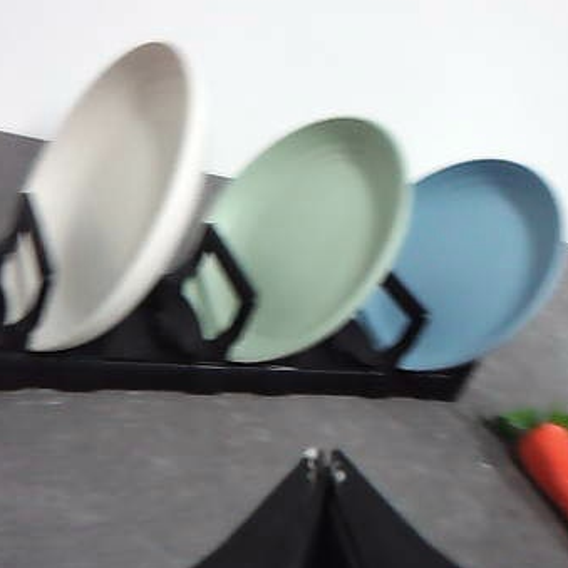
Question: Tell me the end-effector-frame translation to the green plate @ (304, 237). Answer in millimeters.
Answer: Left by 15 millimetres; down by 65 millimetres; forward by 434 millimetres

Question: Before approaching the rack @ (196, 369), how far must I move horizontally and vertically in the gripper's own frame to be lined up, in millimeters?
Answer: Left by 85 millimetres; down by 134 millimetres

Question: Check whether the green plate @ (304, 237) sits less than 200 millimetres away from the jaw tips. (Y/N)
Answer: N

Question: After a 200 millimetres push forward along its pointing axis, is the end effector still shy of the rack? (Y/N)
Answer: Y

